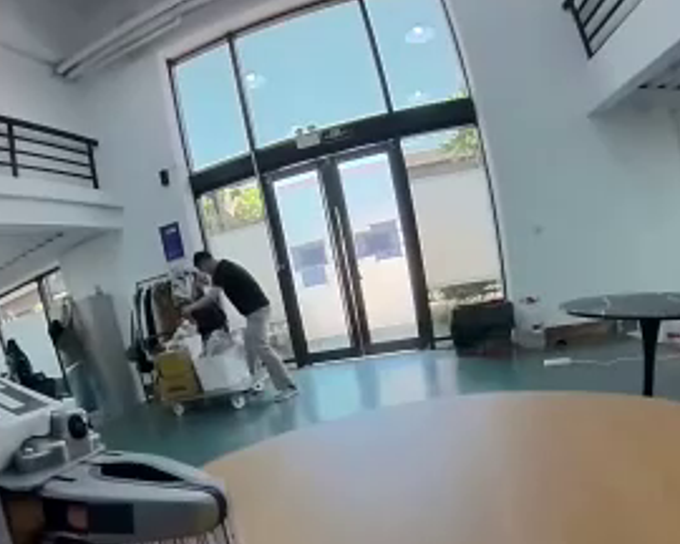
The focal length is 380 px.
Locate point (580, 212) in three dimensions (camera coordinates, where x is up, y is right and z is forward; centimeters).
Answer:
(69.7, 236.5, 361.7)

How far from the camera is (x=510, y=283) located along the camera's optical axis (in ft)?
12.445

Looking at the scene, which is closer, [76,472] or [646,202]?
[76,472]

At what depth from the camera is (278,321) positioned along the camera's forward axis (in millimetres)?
4432

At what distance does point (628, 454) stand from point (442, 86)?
4.412 m

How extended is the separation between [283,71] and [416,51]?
1.457m

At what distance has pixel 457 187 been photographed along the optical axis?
4106 mm

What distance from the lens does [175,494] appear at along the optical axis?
0.548ft

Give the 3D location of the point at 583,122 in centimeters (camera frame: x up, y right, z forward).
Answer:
(160.8, 237.3, 359.6)

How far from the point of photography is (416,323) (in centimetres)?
417.5

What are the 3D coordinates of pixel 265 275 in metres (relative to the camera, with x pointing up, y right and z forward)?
(-0.027, -0.863, 4.470)

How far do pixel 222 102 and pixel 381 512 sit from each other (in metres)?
4.968

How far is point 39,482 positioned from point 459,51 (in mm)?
4740

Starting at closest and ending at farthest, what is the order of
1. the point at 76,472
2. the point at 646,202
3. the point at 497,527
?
the point at 76,472, the point at 497,527, the point at 646,202

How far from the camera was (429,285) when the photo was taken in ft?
13.633

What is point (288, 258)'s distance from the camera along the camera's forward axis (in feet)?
14.581

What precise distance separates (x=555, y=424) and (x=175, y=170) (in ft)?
15.586

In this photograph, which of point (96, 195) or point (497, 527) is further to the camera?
point (96, 195)

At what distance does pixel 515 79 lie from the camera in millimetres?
3747

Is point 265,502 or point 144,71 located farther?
point 144,71

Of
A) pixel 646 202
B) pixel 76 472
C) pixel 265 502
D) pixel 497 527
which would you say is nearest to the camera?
pixel 76 472

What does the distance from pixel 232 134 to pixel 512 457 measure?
4.717 m

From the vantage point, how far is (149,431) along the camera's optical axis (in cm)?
305.7
